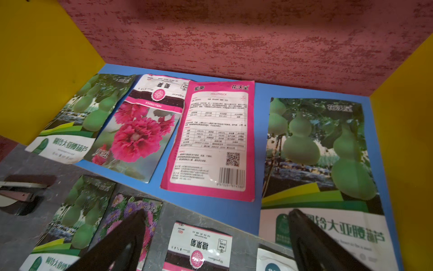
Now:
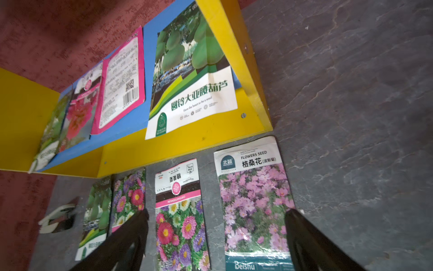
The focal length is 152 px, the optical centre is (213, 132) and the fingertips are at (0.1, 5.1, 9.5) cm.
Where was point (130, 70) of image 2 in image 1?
[234, 134]
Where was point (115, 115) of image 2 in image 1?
[203, 184]
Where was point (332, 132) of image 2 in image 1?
out of view
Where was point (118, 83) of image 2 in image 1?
[212, 137]
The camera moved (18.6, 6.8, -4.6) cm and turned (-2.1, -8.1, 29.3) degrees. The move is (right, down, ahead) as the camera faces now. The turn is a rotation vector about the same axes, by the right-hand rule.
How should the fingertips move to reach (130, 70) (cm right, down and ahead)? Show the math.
In image 1: (234, 134)
Lens distortion: small
Without the rotation = (234, 134) rotated by (2.1, 8.1, -29.3) degrees = (252, 112)
Disparity in x = 252 − 130 = 122 px
Pixels from centre = 252 − 213 = 39 px
Depth = (focal length × move right − pixels from centre × move ahead) ÷ disparity = (152 × 18.6 − 39 × (-4.6)) ÷ 122 = (2827.2 − (-179.4)) ÷ 122 = 3006.6 ÷ 122 = 24.6 cm
Right of the camera ≈ -13.5 cm
Down from the camera ≈ -9.5 cm
Offset = (right, down, depth) − fingertips = (-13.5, -9.5, 24.6) − (0.1, 5.1, 9.5) = (-13.6, -14.6, 15.1) cm
Between the fingers? no
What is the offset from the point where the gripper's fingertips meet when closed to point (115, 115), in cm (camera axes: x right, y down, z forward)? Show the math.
In image 1: (203, 184)
Lens distortion: small
Without the rotation = (203, 184) rotated by (2.1, 8.1, -29.3) degrees = (249, 172)
Disparity in x = 249 − 115 = 134 px
Pixels from centre = 249 − 213 = 36 px
Depth = (focal length × move right − pixels from centre × move ahead) ÷ disparity = (152 × 18.6 − 36 × (-4.6)) ÷ 134 = (2827.2 − (-165.6)) ÷ 134 = 2992.8 ÷ 134 = 22.3 cm
Right of the camera = (x − centre x) × depth ÷ focal length = (115 − 213) × 22.3 ÷ 152 = -14.4 cm
Down from the camera = (y − centre y) × depth ÷ focal length = (115 − 132) × 22.3 ÷ 152 = -2.5 cm
Offset = (right, down, depth) − fingertips = (-14.4, -2.5, 22.3) − (0.1, 5.1, 9.5) = (-14.5, -7.6, 12.8) cm
Between the fingers? no
